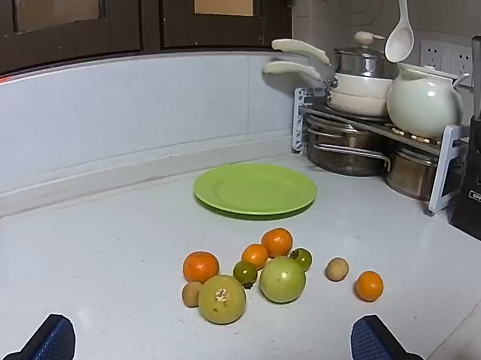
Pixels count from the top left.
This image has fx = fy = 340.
Exceeds 8 cm in width: the yellow-green round fruit at pixel (221, 298)? Format: JSON
Answer:
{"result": false}
If you stretched a string from the green plate at pixel (248, 190) straight to the yellow-green round fruit at pixel (221, 298), how long would it be? (in centimetres) Format: JSON
Answer:
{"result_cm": 33.1}
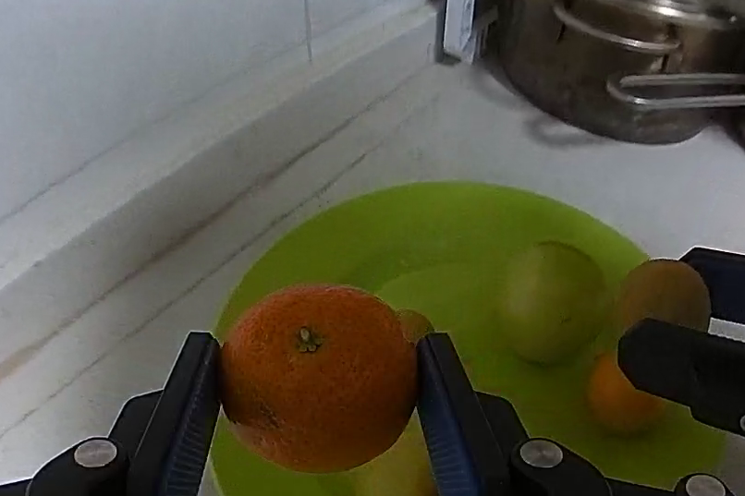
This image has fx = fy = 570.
Exceeds 2 cm in width: the small orange fruit at pixel (321, 360)? Format: JSON
Answer:
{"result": true}
If you stretched a string from the green plate at pixel (428, 248) straight to the green fruit at pixel (552, 298), how long would it be? (in centimetres) Format: JSON
Answer:
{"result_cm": 8.0}
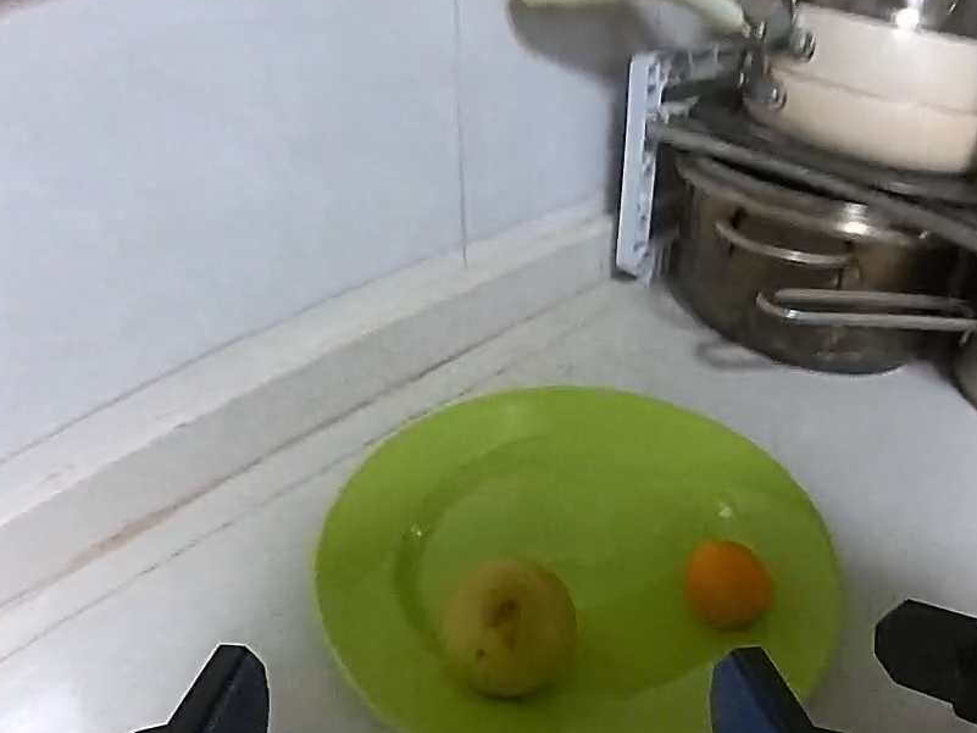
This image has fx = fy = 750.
If you stretched a string from the green plate at pixel (603, 484) straight to the yellow-green round fruit at pixel (508, 633), how long would it be? (in centimetres) Format: JSON
Answer:
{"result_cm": 13.2}
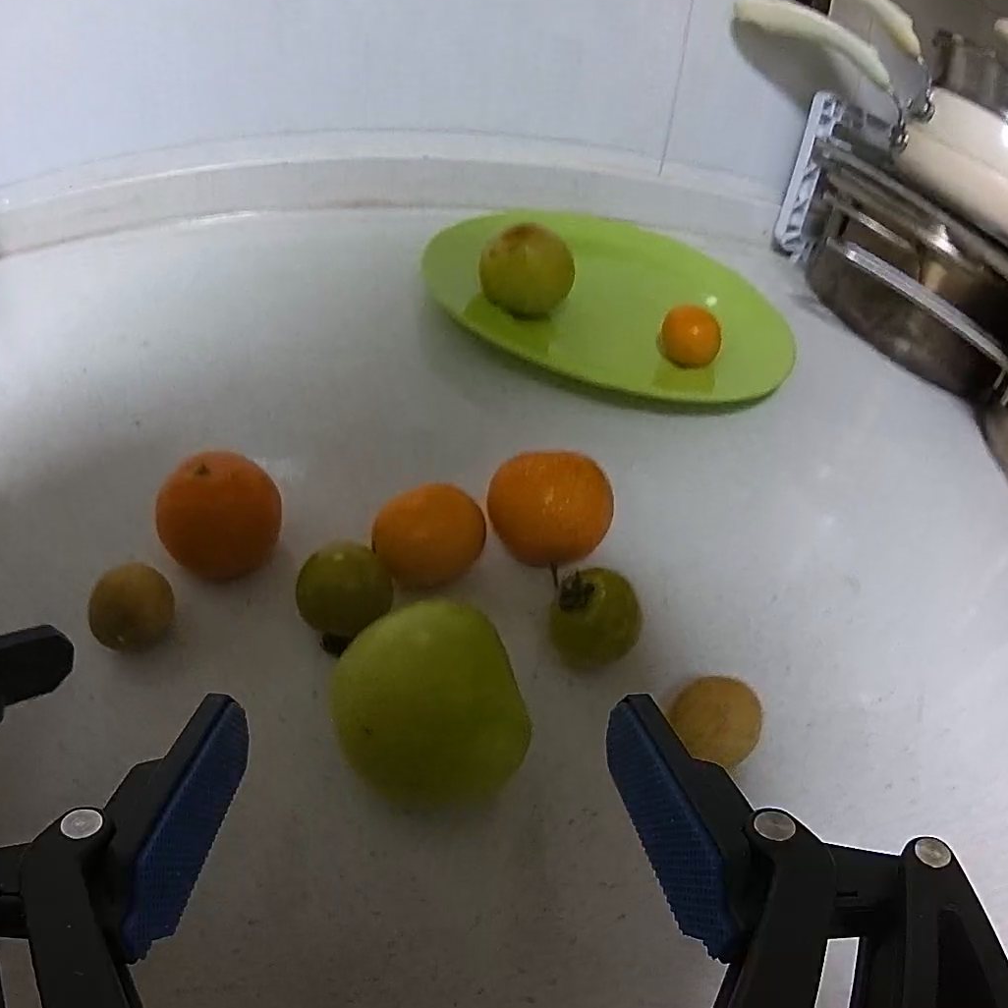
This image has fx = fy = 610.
If you stretched a string from the lime-green plate at pixel (601, 336) straight to the pot rack at pixel (836, 123), how long would it be? (in centimetres) Format: JSON
Answer:
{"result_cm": 34.3}
